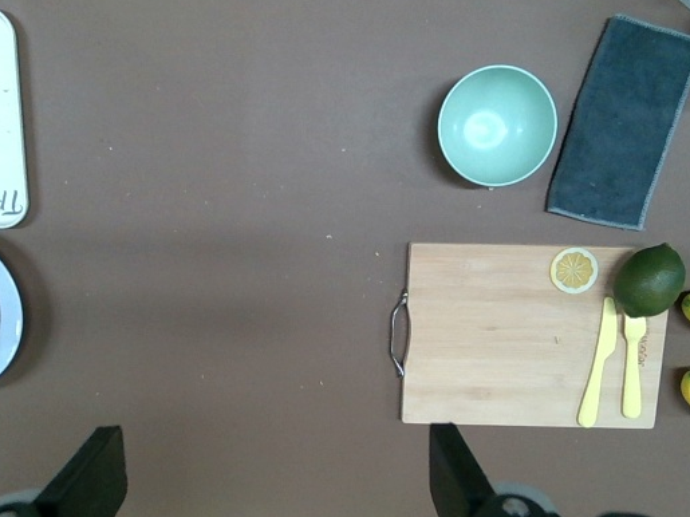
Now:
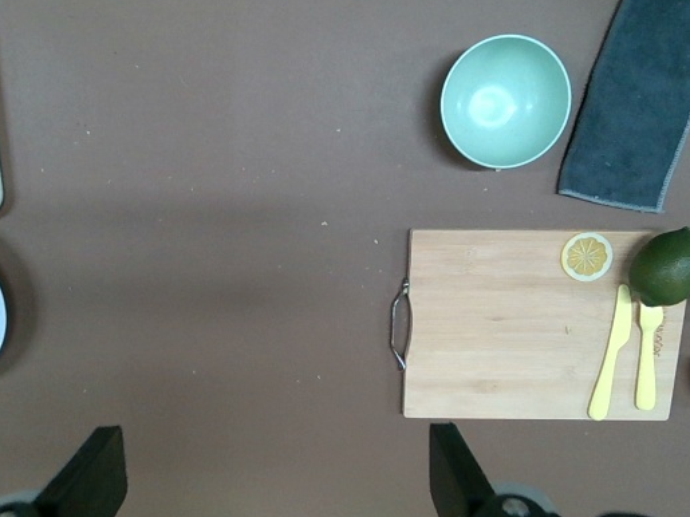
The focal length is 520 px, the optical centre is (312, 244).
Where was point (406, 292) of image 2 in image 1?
[405, 302]
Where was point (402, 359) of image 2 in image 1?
[401, 366]
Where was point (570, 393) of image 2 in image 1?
[560, 400]
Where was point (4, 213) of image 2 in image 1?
[28, 222]
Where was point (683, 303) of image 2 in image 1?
[665, 315]
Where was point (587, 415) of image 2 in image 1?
[576, 423]
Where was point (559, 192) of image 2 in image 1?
[547, 209]
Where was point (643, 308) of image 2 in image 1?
[628, 320]
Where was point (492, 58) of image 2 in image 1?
[485, 86]
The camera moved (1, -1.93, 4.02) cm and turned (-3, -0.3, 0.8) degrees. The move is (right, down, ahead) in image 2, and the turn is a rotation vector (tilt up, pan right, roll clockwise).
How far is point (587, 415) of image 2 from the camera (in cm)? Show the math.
In image 1: (576, 423)
Lens distortion: small
Without the rotation = (576, 423) rotated by (3, 0.3, -0.8) degrees = (577, 390)
Parallax in y = 390 − 415 = -25 px
Pixels from centre = 390 − 244 = 146 px
Depth = (focal length × move down − pixels from centre × move ahead) ÷ parallax = (520 × (-1.93) − 146 × 4.02) ÷ (-25) = (-1003.6 − 586.92) ÷ (-25) = -1590.52 ÷ (-25) = 63.6 cm
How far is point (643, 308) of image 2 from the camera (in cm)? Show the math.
In image 1: (628, 320)
Lens distortion: small
Without the rotation = (628, 320) rotated by (3, 0.3, -0.8) degrees = (631, 288)
Parallax in y = 288 − 308 = -20 px
Pixels from centre = 288 − 244 = 44 px
Depth = (focal length × move down − pixels from centre × move ahead) ÷ parallax = (520 × (-1.93) − 44 × 4.02) ÷ (-20) = (-1003.6 − 176.88) ÷ (-20) = -1180.48 ÷ (-20) = 59.0 cm
